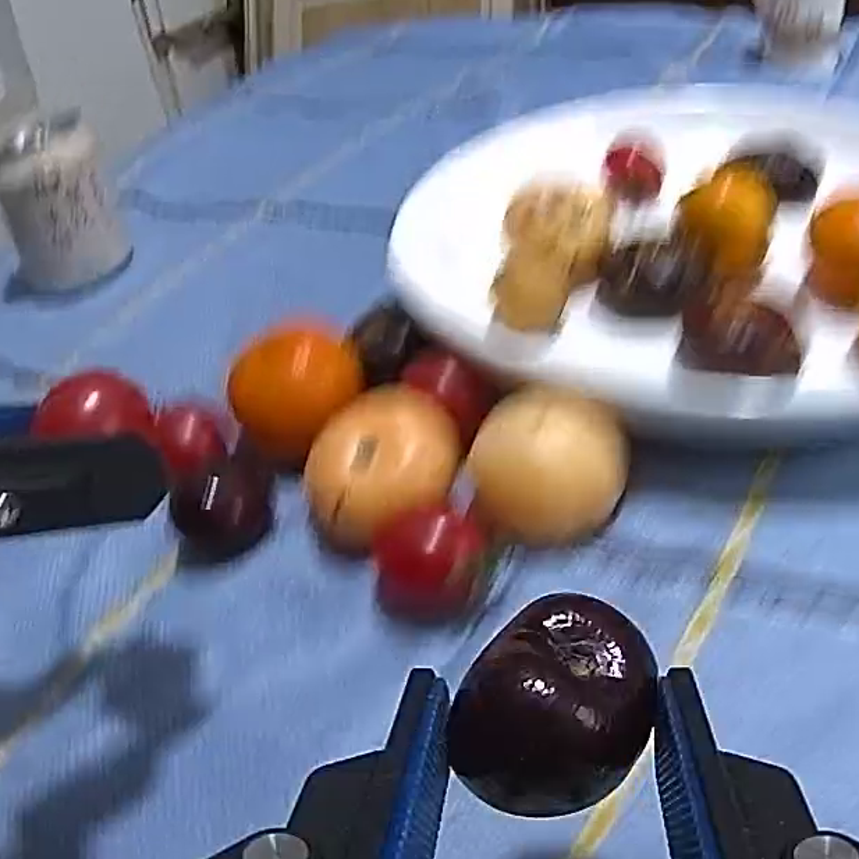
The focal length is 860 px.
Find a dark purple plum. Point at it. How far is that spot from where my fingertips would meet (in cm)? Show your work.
Where the fingertips would meet: pixel (561, 715), depth ~ 12.9 cm
Dark purple plum: pixel (553, 703), depth ~ 10.9 cm
Ahead = object depth - fingertip depth = 10.9 - 12.9 = -2.0 cm
Right of the fingertips ~ -0.1 cm
Down from the fingertips ~ -0.7 cm
Straight-line distance = sqrt(ahead**2 + right**2 + down**2) = sqrt((-2.0)**2 + (-0.1)**2 + (-0.7)**2) = 2.1 cm
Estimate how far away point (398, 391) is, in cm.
25.9
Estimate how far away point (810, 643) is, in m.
0.200
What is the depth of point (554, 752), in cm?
10.7
